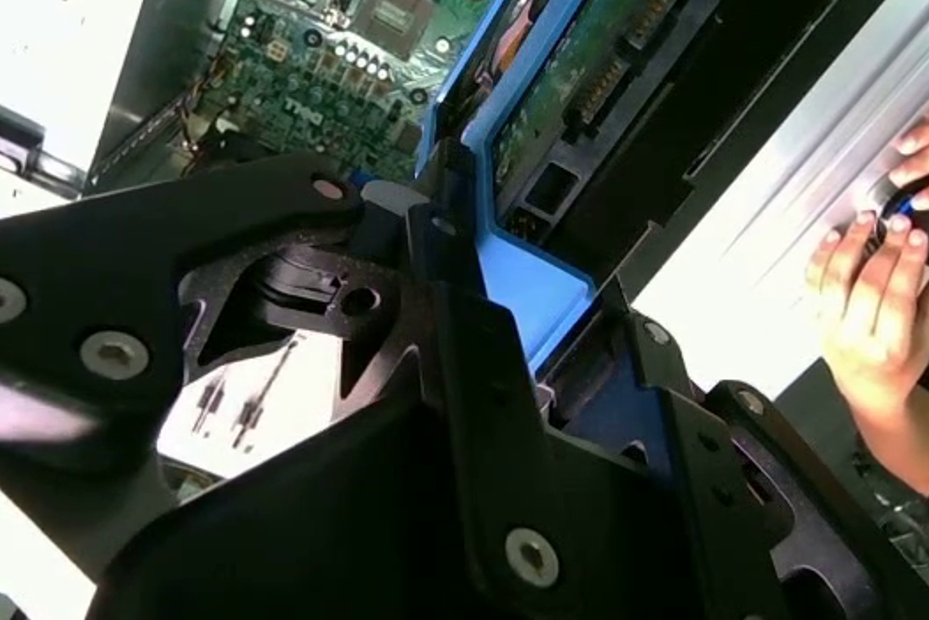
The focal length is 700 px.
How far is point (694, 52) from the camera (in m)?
0.118
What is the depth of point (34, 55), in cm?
30.1
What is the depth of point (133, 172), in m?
0.392
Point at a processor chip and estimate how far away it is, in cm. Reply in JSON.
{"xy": [396, 11], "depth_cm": 42.4}
